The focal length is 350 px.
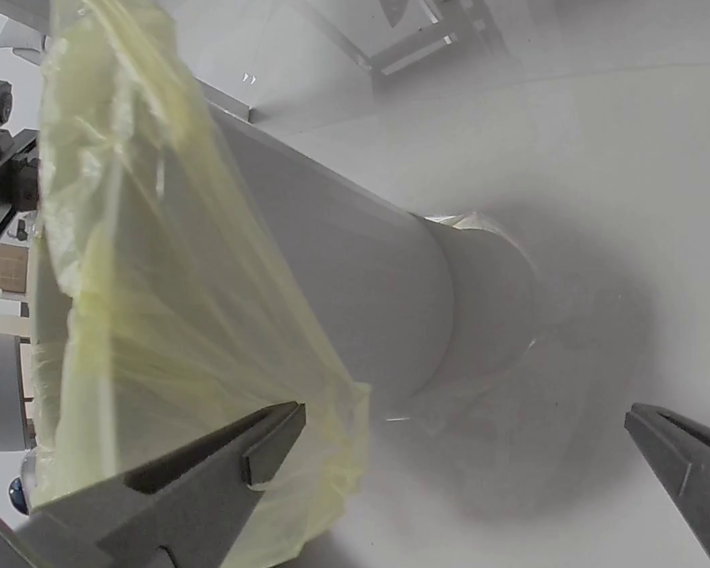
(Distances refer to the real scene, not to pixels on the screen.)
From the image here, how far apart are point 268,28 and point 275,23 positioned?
0.02m

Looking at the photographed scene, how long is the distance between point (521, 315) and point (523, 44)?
23.6 cm

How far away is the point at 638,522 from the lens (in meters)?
0.17

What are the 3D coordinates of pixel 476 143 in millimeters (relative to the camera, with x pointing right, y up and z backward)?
(98, 117, -263)

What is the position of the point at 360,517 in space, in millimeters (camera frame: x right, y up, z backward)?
(-7, -230, -323)

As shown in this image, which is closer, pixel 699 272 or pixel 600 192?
pixel 699 272

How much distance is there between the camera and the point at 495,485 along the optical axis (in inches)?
9.48

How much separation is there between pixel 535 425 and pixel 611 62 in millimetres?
291

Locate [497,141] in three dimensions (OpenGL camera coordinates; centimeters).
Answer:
(11.2, 11.6, -25.1)

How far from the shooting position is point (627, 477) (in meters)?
0.18

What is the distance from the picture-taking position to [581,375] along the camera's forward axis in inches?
8.06

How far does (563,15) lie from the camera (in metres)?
0.21

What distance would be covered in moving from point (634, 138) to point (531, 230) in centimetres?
10.6

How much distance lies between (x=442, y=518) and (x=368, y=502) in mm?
77

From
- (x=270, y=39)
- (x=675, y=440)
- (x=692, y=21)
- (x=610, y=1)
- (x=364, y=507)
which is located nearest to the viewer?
(x=675, y=440)

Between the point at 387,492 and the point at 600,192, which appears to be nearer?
the point at 600,192

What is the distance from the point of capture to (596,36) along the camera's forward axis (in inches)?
7.64

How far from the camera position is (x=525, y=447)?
0.23m

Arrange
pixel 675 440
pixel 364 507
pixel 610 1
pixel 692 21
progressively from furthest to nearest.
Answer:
1. pixel 364 507
2. pixel 610 1
3. pixel 692 21
4. pixel 675 440

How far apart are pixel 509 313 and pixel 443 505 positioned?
0.17 meters

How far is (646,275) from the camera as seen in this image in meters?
0.18

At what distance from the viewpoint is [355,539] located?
0.33m

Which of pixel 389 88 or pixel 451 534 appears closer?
pixel 451 534
